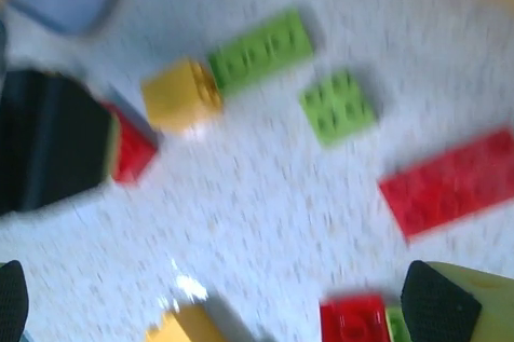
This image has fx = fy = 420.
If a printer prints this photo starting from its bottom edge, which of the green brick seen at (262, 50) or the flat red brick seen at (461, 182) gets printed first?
The flat red brick.
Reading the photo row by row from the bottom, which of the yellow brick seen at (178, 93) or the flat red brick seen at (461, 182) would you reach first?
The flat red brick.
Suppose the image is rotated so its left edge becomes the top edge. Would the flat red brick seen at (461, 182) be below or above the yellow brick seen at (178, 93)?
Below.
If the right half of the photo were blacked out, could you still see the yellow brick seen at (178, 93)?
Yes.
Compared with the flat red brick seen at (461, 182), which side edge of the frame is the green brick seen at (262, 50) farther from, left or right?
Right.
